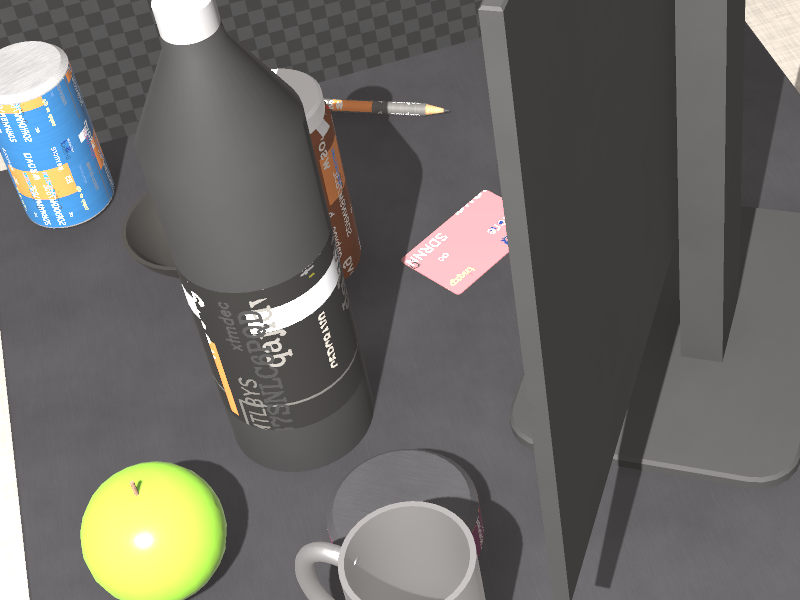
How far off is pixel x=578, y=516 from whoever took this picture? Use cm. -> about 70.2 centimeters
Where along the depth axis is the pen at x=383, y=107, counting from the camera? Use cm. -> about 114.0 centimeters
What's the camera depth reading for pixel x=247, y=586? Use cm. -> about 87.5 centimeters
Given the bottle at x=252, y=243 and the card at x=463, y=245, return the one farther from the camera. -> the card
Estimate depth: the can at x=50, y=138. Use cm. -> about 104.8 centimeters
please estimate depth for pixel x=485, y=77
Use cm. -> about 116.0 centimeters
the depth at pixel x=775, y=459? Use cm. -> about 87.2 centimeters
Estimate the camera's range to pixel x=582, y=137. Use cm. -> about 60.4 centimeters
